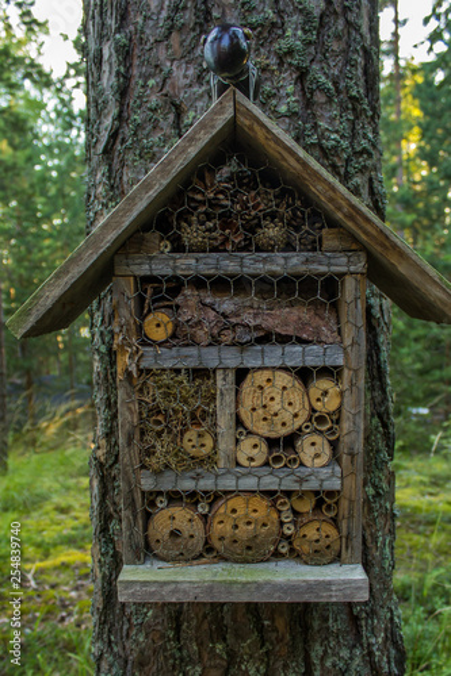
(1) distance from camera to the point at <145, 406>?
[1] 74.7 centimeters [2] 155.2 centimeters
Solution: 1
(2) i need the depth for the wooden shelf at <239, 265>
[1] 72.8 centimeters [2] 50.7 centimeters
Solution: 1
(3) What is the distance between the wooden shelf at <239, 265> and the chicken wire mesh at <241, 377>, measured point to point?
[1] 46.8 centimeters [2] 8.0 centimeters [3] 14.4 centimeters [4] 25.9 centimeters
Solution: 3
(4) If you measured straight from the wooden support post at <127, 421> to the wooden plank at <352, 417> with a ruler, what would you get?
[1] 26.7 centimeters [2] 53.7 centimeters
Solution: 1
